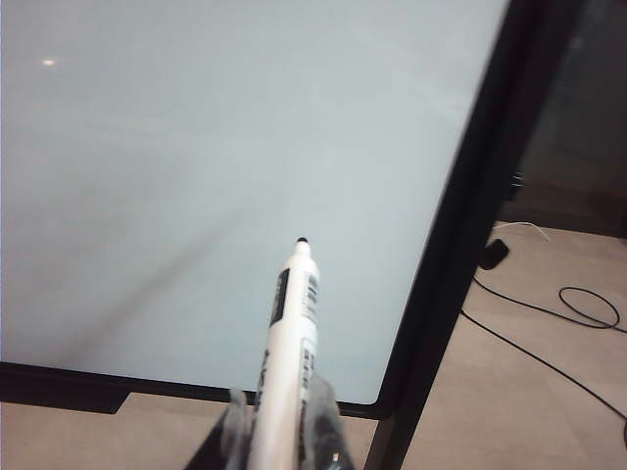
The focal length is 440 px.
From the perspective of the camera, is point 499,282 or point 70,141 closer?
point 70,141

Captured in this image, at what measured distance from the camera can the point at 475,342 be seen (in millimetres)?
1579

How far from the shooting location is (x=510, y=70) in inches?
9.95

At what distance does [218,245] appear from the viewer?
314 mm

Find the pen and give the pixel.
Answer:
[290, 333]

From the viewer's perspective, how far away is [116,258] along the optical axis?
319 mm

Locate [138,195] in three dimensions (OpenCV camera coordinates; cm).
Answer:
(-12.0, -2.5, 29.6)

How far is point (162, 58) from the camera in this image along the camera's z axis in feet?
0.844

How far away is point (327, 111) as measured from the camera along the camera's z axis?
27.0 cm

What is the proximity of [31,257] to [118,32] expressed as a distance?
0.172 meters

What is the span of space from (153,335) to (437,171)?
24.7 centimetres

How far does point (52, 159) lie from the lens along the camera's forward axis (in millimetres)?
285

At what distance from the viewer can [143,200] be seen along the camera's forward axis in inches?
11.72

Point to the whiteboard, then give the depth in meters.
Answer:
(197,147), 0.281 meters

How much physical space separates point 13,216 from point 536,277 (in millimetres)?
2176

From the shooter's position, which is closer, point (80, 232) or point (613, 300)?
point (80, 232)

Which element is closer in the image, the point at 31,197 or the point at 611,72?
the point at 31,197

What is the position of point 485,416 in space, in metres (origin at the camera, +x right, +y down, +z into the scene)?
(0.476, 0.525, 1.283)

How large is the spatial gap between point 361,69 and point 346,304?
0.170 metres
